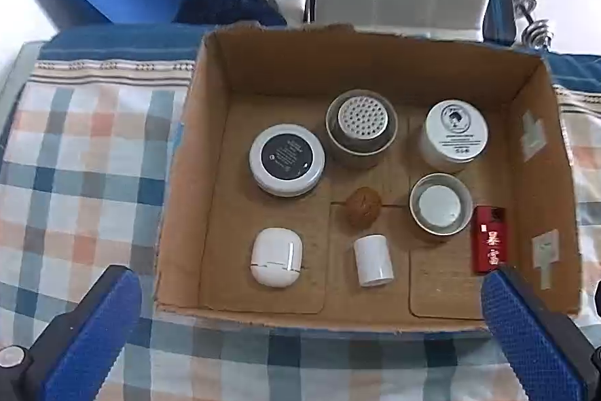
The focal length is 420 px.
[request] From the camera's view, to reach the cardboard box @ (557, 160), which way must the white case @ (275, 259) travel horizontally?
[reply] Right.
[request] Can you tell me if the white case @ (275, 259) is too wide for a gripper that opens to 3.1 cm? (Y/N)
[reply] Y.
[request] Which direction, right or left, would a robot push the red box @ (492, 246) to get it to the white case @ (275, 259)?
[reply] Left.
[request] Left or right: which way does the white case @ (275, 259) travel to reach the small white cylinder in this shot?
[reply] Right.
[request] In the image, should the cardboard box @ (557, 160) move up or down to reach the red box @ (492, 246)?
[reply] Down.
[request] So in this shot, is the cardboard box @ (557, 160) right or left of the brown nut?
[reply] Right.
